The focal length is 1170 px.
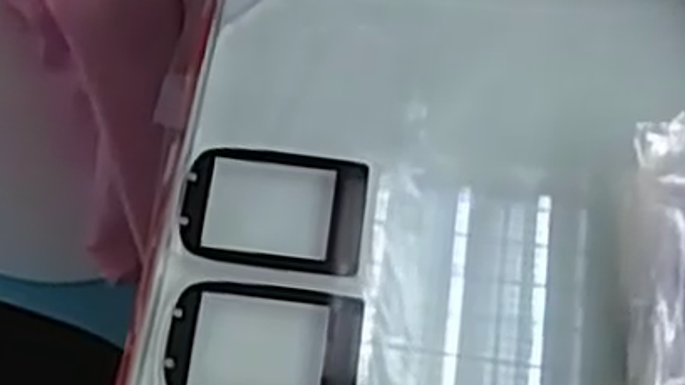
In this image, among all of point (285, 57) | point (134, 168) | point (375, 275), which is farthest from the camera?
point (134, 168)

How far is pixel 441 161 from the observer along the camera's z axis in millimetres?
336

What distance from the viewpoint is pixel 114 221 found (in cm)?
74.9

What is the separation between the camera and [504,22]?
14.22 inches

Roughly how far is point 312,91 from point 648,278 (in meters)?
0.11

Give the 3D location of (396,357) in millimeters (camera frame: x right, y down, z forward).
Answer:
(14, 44, 314)

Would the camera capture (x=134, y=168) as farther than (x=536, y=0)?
Yes

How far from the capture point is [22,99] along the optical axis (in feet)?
2.17

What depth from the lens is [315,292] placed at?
0.32 metres

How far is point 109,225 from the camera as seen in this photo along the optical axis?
29.57 inches

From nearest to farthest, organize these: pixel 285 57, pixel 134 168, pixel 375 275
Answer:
pixel 375 275 → pixel 285 57 → pixel 134 168

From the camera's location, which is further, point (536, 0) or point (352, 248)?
point (536, 0)

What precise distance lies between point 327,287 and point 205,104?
67mm

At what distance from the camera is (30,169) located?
71.2 cm

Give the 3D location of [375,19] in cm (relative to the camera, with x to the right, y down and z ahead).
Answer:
(1.0, -5.3, 36.0)

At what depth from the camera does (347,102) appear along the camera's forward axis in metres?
0.34

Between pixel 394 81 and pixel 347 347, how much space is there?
0.274ft

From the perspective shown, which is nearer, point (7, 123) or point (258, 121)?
point (258, 121)

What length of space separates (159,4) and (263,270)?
32.1 cm

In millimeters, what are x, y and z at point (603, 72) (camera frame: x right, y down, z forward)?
(79, -36, 353)

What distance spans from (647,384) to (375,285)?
0.08 metres

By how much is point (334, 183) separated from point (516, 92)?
61mm

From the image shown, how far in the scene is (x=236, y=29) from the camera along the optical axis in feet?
1.18
